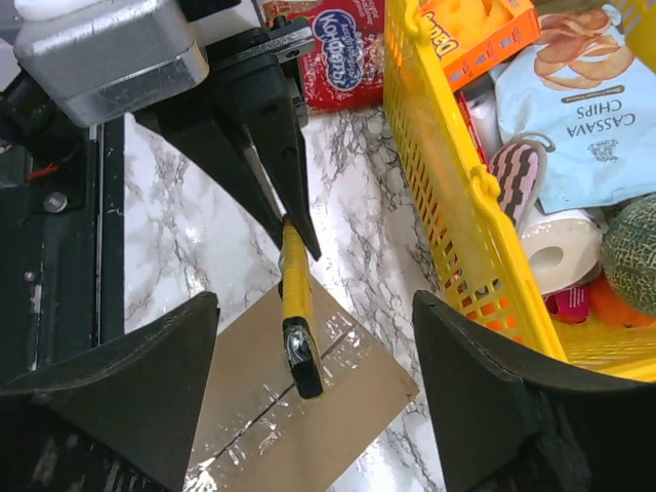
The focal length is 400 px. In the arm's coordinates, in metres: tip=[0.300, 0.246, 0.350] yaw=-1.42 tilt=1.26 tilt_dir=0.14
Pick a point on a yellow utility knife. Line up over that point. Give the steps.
Yellow utility knife: at (301, 351)
Where the gripper would land: (314, 309)
Error right in the picture ~ -0.004 m
Error up in the picture ~ -0.018 m
Picture right, in the arm's axes = (cos(yaw), sin(yaw)) = (cos(-1.42), sin(-1.42)) = (0.150, -0.989)
Picture up, in the arm's axes = (-sin(yaw), cos(yaw)) = (0.989, 0.150)
Move = error right * picture right + error up * picture up = -0.004 * (0.150, -0.989) + (-0.018) * (0.989, 0.150) = (-0.018, 0.001) m
Target = tip + move = (0.300, 0.246) + (-0.018, 0.001) = (0.282, 0.247) m
Distance to move = sqrt((-0.018)**2 + 0.001**2) = 0.018 m
Lined up to begin with (within 0.02 m)? 0.018 < 0.02, so yes
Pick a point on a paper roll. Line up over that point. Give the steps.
Paper roll: at (561, 241)
Where the gripper would land: (314, 309)
Error right in the picture ~ 0.235 m
Error up in the picture ~ 0.110 m
Picture right, in the arm's axes = (cos(yaw), sin(yaw)) = (cos(-1.42), sin(-1.42)) = (0.150, -0.989)
Picture up, in the arm's axes = (-sin(yaw), cos(yaw)) = (0.989, 0.150)
Move = error right * picture right + error up * picture up = 0.235 * (0.150, -0.989) + 0.110 * (0.989, 0.150) = (0.144, -0.216) m
Target = tip + move = (0.300, 0.246) + (0.144, -0.216) = (0.444, 0.030) m
Distance to move = sqrt(0.144**2 + (-0.216)**2) = 0.260 m
Lined up to begin with (within 0.02 m)? 0.260 >= 0.02, so no
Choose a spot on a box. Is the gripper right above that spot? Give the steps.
Box: at (463, 66)
Where the gripper would land: (314, 309)
Error right in the picture ~ 0.151 m
Error up in the picture ~ 0.286 m
Picture right, in the arm's axes = (cos(yaw), sin(yaw)) = (cos(-1.42), sin(-1.42)) = (0.150, -0.989)
Picture up, in the arm's axes = (-sin(yaw), cos(yaw)) = (0.989, 0.150)
Move = error right * picture right + error up * picture up = 0.151 * (0.150, -0.989) + 0.286 * (0.989, 0.150) = (0.306, -0.106) m
Target = tip + move = (0.300, 0.246) + (0.306, -0.106) = (0.606, 0.140) m
Distance to move = sqrt(0.306**2 + (-0.106)**2) = 0.324 m
Lined up (within 0.02 m)? 0.324 >= 0.02, so no
